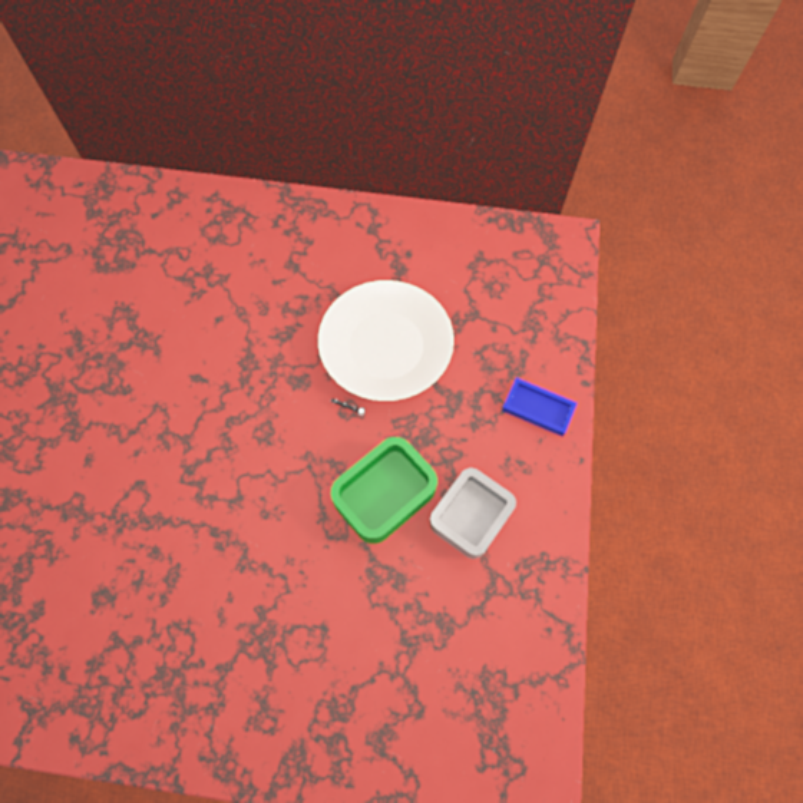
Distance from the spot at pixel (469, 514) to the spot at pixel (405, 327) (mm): 247
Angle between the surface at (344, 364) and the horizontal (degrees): 28
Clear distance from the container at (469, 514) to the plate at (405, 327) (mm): 107
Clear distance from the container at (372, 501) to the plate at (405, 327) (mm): 50
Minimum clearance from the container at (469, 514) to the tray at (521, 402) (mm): 88
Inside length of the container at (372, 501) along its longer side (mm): 88
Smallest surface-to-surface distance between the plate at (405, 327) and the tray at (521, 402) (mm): 80
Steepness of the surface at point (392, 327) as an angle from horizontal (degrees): 0
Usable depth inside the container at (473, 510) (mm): 17
